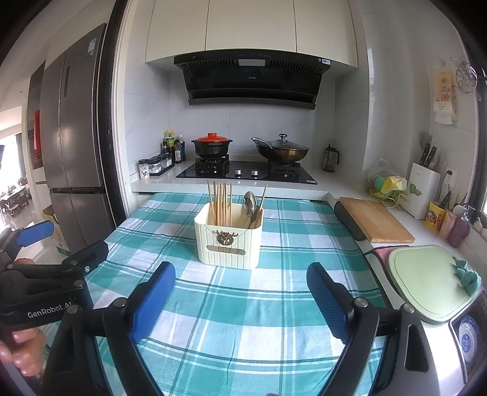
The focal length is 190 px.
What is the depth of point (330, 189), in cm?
86.8
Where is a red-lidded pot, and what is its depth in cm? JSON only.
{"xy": [212, 146], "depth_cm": 103.9}
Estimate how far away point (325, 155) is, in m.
1.214
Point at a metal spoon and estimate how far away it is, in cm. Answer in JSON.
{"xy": [249, 198], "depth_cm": 50.3}
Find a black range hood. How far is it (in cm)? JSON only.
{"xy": [218, 76], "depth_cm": 97.0}
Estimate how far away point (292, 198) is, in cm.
87.3
